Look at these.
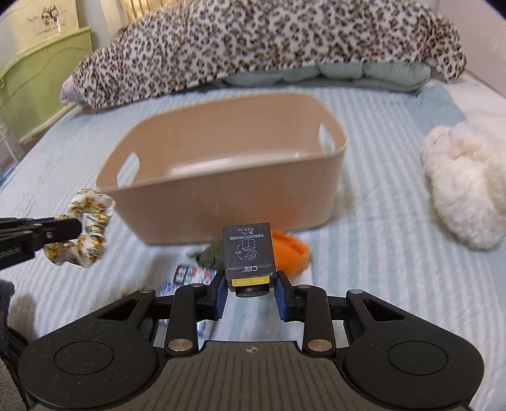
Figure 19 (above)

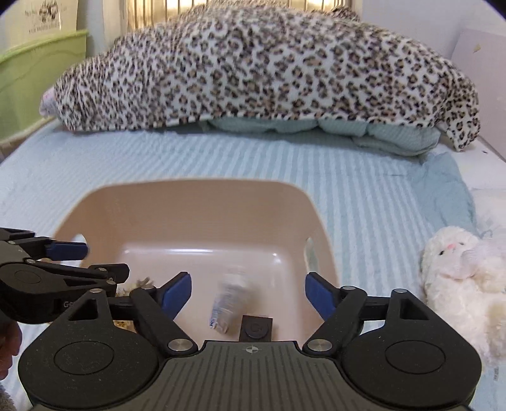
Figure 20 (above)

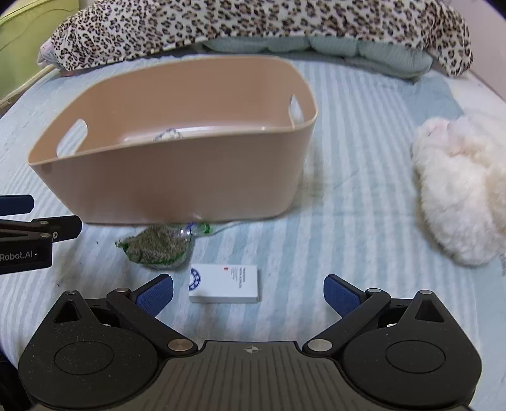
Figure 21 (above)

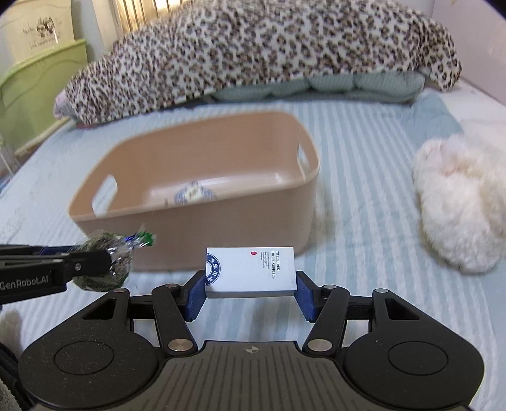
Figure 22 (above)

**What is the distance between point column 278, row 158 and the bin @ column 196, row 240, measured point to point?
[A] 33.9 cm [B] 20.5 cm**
[B] 20.5 cm

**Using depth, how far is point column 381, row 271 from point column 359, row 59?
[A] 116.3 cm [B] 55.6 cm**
[B] 55.6 cm

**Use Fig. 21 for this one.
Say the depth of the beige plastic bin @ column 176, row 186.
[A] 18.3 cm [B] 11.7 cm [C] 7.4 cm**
[A] 18.3 cm

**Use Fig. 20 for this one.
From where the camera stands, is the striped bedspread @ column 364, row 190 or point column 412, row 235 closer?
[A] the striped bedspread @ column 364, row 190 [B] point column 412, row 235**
[B] point column 412, row 235

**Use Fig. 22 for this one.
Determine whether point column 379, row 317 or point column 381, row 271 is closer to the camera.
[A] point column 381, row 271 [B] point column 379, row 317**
[B] point column 379, row 317

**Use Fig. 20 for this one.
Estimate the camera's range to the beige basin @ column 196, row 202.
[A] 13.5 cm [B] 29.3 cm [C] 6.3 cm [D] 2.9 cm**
[B] 29.3 cm

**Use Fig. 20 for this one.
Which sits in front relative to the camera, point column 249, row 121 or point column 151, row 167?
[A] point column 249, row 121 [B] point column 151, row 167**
[B] point column 151, row 167

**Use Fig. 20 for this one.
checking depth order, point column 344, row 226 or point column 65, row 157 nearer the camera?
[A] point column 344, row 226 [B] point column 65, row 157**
[A] point column 344, row 226

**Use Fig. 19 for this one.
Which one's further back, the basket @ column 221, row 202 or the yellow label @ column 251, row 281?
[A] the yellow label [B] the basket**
[B] the basket

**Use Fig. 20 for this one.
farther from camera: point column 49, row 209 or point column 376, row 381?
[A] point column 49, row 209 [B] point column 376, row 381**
[A] point column 49, row 209

